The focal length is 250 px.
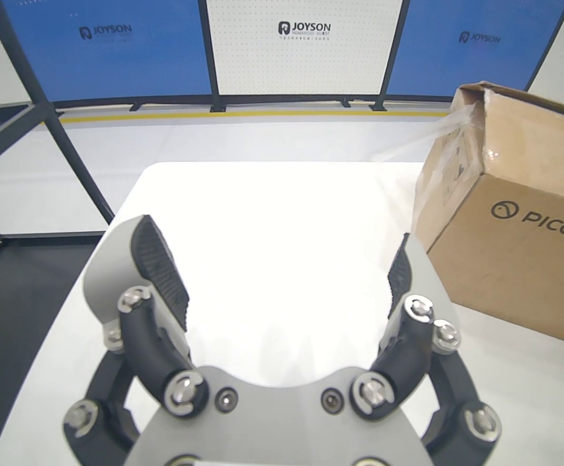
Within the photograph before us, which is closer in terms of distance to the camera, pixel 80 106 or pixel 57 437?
pixel 57 437

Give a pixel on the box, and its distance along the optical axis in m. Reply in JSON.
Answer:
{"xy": [515, 240], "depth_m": 0.209}

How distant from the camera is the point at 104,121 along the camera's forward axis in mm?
2055

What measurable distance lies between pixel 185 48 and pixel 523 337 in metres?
2.45

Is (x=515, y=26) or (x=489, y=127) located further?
(x=515, y=26)

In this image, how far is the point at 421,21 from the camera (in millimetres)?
1834

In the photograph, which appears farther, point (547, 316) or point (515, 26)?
point (515, 26)

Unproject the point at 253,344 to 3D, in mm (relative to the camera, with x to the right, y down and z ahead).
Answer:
(-30, 115, 260)

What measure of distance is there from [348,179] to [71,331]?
0.44m

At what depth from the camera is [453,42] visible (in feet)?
6.41

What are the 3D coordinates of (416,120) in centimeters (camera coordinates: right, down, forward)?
(119.4, -100.1, 217.9)

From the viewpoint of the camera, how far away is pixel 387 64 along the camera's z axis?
2070 mm

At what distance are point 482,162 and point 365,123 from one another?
85.66 inches

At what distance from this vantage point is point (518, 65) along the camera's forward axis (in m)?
2.08

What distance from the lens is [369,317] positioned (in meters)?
0.28

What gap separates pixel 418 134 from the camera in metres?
1.93

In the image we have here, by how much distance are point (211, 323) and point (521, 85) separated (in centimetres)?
348.2

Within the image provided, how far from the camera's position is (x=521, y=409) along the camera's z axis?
0.22 meters
